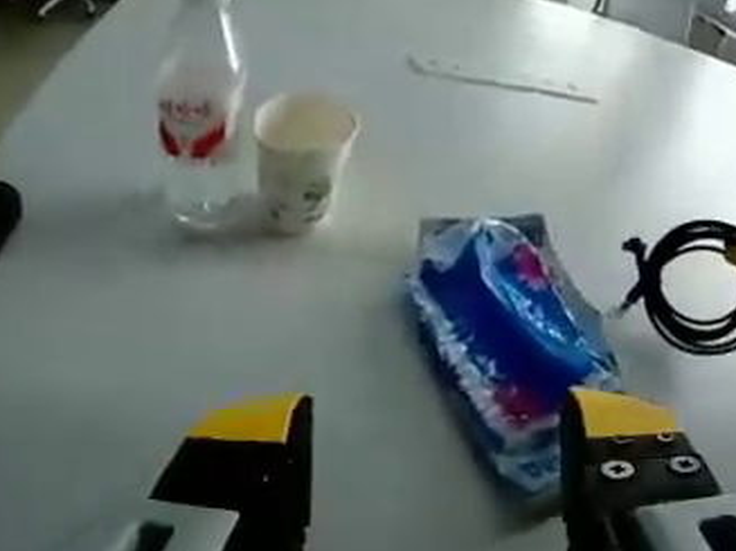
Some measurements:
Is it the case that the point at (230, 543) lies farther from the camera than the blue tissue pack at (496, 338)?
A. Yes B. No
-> B
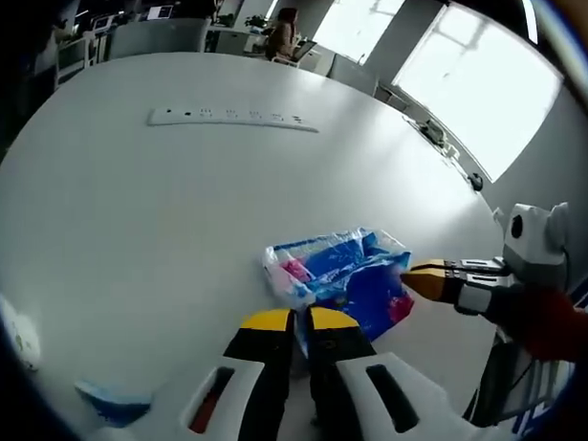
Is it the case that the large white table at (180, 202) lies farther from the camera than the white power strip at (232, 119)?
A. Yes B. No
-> B
